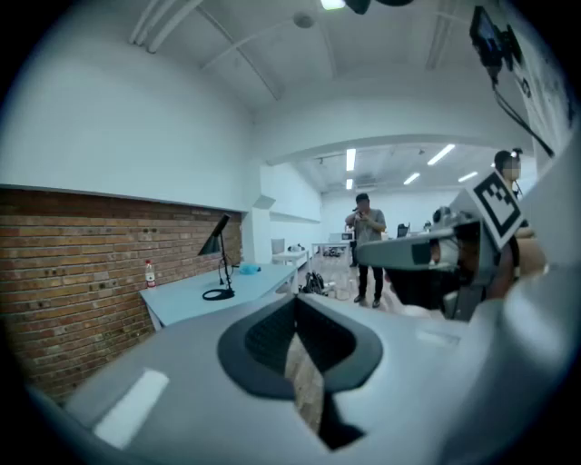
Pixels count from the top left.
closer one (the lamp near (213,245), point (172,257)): the lamp near (213,245)
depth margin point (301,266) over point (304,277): 0.89 m
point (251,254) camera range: 1.76 m
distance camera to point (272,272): 1.27 m
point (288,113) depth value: 1.63 m
